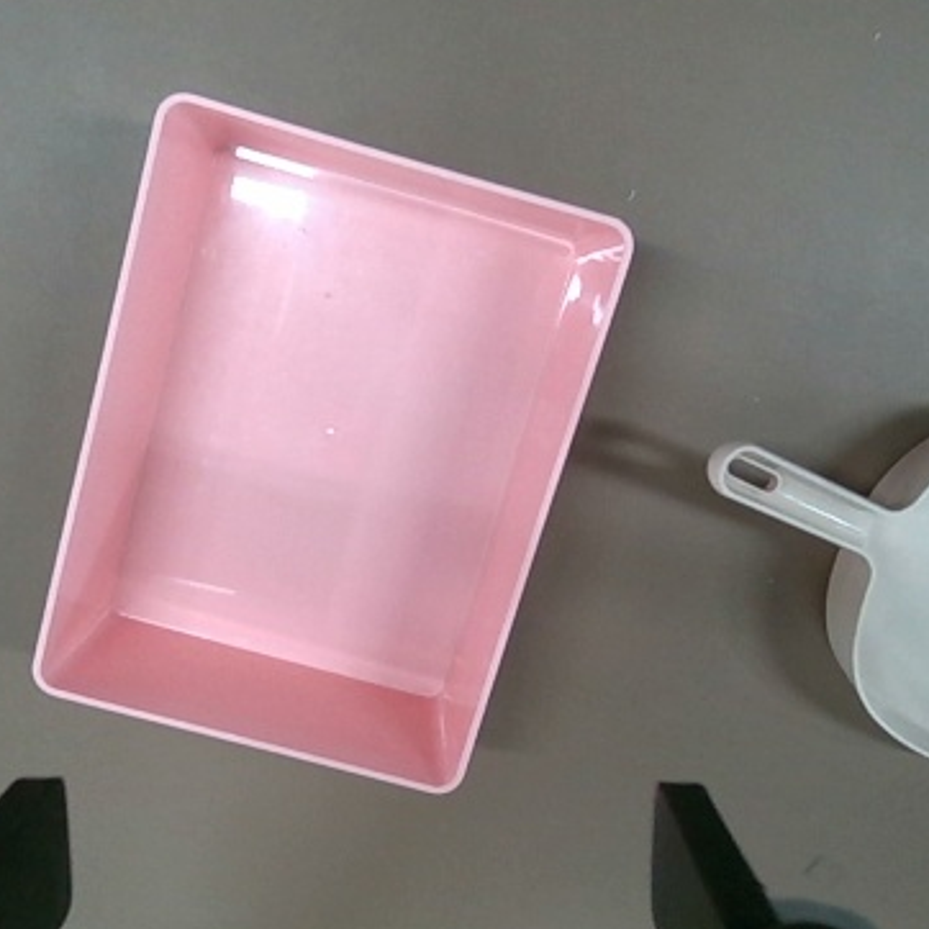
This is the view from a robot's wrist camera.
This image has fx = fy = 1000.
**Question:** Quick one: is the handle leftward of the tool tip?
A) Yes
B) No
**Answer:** B) No

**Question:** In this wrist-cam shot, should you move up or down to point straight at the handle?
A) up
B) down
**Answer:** A) up

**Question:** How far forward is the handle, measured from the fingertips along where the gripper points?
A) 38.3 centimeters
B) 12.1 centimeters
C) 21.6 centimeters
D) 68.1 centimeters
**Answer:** A) 38.3 centimeters

